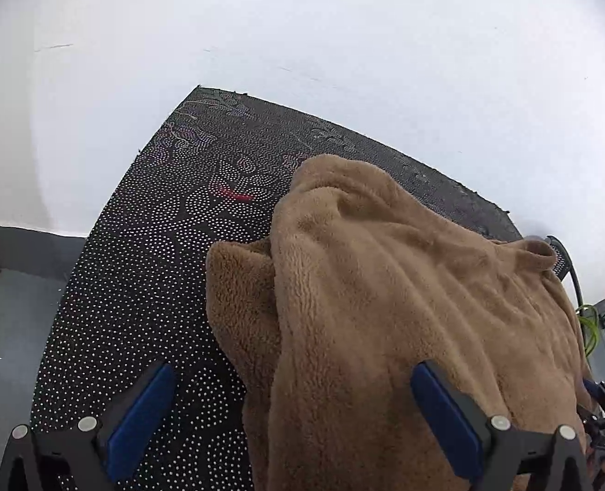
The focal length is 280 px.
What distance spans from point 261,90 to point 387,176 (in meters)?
0.31

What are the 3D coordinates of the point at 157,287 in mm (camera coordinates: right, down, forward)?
(-76, 20, 134)

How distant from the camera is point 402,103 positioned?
1.397 ft

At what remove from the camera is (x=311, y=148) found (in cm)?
32.9

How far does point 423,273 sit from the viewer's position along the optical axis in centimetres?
17.2

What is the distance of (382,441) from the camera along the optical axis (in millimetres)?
85

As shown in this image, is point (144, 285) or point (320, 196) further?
point (320, 196)

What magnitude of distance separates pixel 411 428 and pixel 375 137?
47.4 cm

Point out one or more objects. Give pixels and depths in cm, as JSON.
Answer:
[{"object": "dotted counter", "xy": [152, 253], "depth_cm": 14.7}, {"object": "fleece", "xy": [391, 299], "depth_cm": 12.6}]

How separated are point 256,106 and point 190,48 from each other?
149 millimetres

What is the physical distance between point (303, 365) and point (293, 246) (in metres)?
0.05

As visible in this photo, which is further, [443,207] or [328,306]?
[443,207]

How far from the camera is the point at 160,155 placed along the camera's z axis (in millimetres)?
213

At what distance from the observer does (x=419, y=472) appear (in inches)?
3.01

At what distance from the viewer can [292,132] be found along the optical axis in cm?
34.4

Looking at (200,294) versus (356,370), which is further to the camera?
(200,294)

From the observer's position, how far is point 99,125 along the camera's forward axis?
38.2cm

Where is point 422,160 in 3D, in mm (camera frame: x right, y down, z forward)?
(232, -172, 507)
